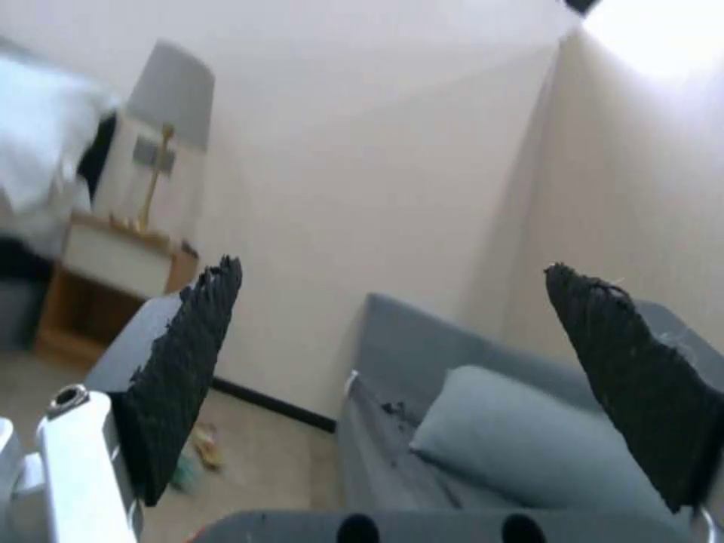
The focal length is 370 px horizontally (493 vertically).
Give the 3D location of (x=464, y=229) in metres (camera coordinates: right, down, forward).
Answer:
(0.548, -0.172, 1.981)

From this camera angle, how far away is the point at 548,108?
206.1cm

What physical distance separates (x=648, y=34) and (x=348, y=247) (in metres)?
1.447

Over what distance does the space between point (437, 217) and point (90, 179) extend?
1.649 m

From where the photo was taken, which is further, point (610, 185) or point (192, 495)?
point (610, 185)

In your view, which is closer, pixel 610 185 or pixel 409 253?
pixel 610 185

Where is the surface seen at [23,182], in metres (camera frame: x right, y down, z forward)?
(-1.008, -0.200, 1.084)

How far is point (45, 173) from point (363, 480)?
3.895 ft

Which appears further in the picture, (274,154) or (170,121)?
(274,154)

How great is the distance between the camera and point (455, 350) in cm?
177.7

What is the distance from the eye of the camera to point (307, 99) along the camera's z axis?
6.067 feet

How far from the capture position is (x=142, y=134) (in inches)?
67.55

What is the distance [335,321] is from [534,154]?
1312 mm

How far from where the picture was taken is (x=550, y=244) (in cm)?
180.0

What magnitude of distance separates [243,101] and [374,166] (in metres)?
0.692

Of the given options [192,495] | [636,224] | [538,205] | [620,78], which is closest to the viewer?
[192,495]

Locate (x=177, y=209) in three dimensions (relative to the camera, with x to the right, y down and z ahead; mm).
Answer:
(-886, -225, 1744)

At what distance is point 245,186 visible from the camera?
179.9 centimetres

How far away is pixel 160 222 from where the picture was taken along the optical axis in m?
1.729

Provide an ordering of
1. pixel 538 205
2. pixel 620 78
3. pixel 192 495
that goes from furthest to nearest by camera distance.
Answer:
pixel 538 205, pixel 620 78, pixel 192 495

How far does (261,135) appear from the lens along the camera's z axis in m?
1.814

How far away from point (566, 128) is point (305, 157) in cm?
133.3

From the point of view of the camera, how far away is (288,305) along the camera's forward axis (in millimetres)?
1821
